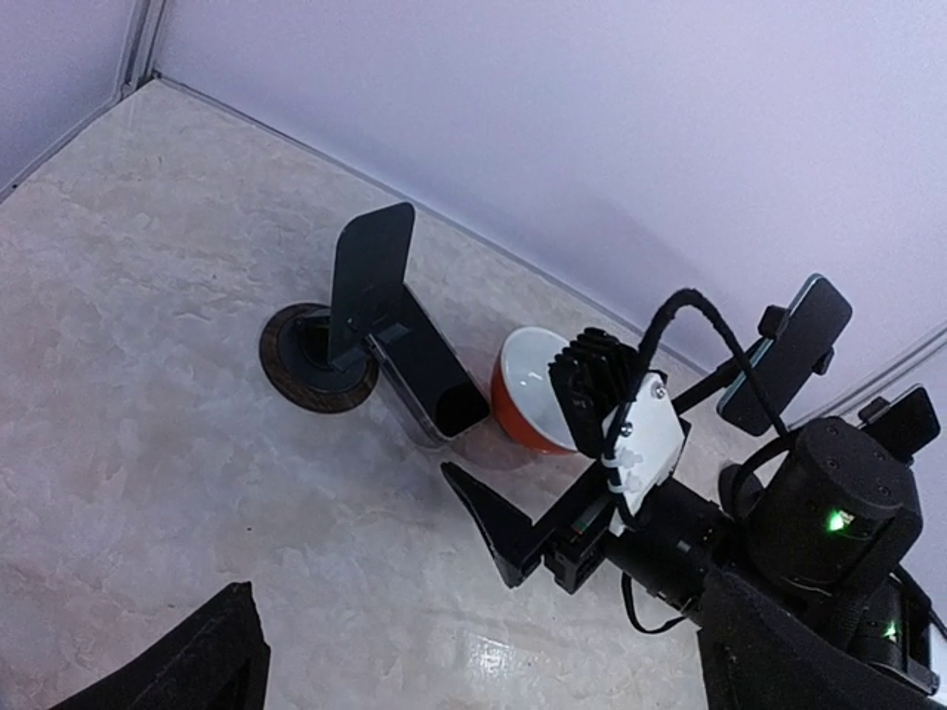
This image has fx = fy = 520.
The lateral correction needed for the phone stand at pixel [311, 369] is to the left.
From the viewpoint of this photo, the phone stand at pixel [311, 369] is 0.359 metres away.
